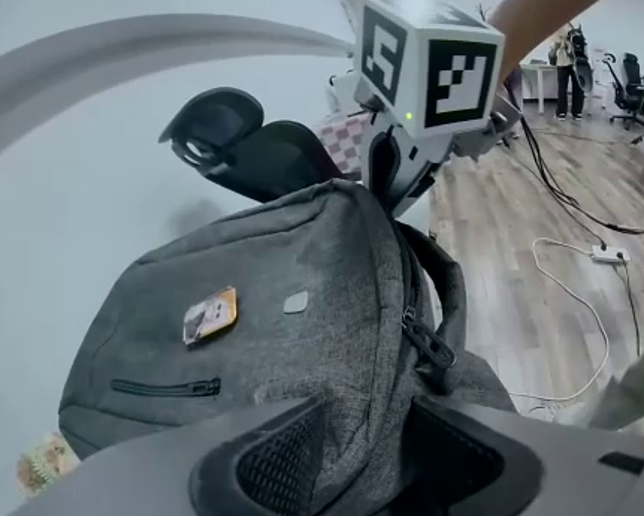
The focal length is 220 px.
- i need the depth for the spot at (260, 343)
(1) 30.7 cm (2) 64.3 cm (3) 134.6 cm (4) 14.7 cm
- (4) 14.7 cm
- Of the two, the spot at (203, 349) and the spot at (221, 159), which is closest to the camera?
(1) the spot at (203, 349) (2) the spot at (221, 159)
- (1) the spot at (203, 349)
- How far does the spot at (480, 199) lie from the point of view of this shot?
(1) 135.2 cm (2) 259.9 cm
- (1) 135.2 cm
- Which of these is closer to the viewer: the spot at (314, 283) or the spot at (163, 210)?
(1) the spot at (163, 210) (2) the spot at (314, 283)
- (2) the spot at (314, 283)
- What's the depth of the spot at (386, 453) in this frame?
(1) 10.5 cm (2) 7.3 cm (3) 5.1 cm
- (2) 7.3 cm
